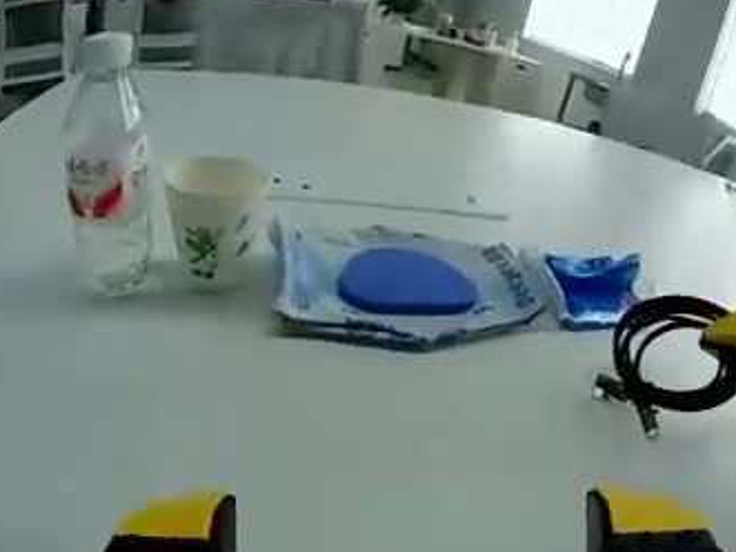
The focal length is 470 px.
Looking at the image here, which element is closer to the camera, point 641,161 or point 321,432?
point 321,432

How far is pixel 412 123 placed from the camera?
793 mm

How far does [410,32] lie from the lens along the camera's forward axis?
3.073 m

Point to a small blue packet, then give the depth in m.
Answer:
(592, 286), 0.405 m

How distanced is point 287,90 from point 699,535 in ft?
2.988

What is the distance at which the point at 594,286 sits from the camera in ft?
1.332

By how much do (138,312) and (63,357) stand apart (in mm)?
65

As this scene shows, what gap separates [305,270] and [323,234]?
5.8cm

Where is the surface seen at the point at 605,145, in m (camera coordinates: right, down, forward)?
(0.595, -0.337, 1.047)

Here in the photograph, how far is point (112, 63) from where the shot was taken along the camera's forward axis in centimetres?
22.9

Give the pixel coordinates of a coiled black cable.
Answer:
(670, 355)

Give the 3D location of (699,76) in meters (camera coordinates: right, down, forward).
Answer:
(1.894, -1.197, 2.052)

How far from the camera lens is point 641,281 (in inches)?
18.43

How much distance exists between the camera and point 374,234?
0.403 metres

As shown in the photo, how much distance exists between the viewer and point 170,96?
0.722 m

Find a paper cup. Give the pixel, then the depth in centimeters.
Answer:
[216,219], 29.0 centimeters

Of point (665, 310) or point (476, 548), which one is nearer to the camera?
point (476, 548)

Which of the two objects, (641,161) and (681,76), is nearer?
(641,161)

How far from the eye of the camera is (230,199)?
285 millimetres

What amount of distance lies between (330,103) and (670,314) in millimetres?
684

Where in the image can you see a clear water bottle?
(107, 174)

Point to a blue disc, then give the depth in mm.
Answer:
(408, 288), 357 mm

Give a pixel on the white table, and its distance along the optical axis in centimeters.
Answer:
[18,430], 20.0 centimeters
